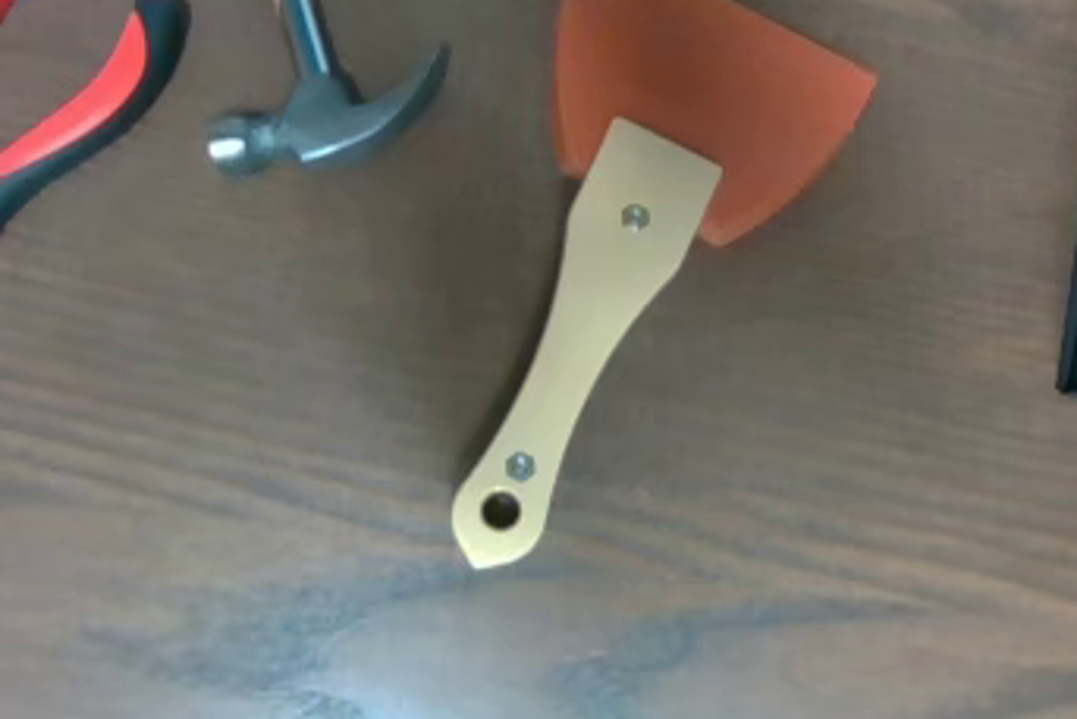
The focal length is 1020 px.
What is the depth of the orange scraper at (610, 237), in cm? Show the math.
Actual size ≈ 17.4 cm
Edges: (456, 535), (734, 0)
Size in pixels = √((734 − 456)² + (535 − 0)²) = 603 px
Distance = focal length × actual size / size in pixels = 1020 × 17.4 / 603 = 29.4 cm
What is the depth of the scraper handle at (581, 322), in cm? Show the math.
Actual size ≈ 12.5 cm
Edges: (466, 553), (671, 143)
Size in pixels = √((671 − 466)² + (553 − 143)²) = 458 px
Distance = focal length × actual size / size in pixels = 1020 × 12.5 / 458 = 27.8 cm
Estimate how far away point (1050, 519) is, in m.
0.309
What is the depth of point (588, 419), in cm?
29.1
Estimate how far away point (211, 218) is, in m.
0.279
